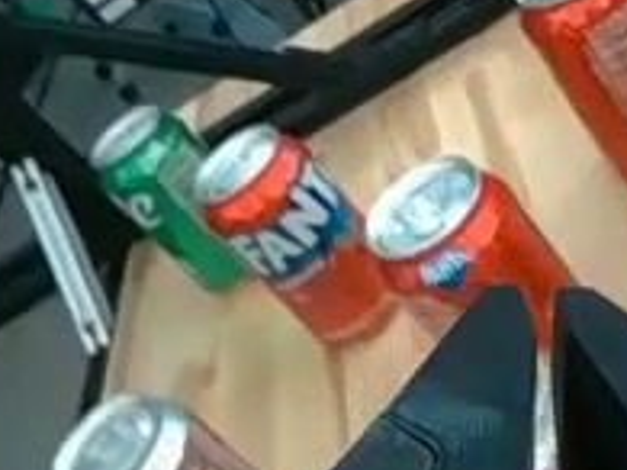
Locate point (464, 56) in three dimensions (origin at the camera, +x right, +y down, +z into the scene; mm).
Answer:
(92, -107, 617)

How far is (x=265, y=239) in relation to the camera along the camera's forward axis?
1.554 ft

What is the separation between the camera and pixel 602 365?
84mm

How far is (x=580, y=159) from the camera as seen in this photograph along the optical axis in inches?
19.55

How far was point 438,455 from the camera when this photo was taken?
7.0 centimetres

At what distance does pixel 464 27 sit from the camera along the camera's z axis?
0.627 meters

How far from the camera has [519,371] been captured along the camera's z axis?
0.273 ft

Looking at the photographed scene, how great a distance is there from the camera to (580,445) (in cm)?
9.1

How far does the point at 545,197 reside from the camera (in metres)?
0.497

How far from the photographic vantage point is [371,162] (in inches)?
23.97
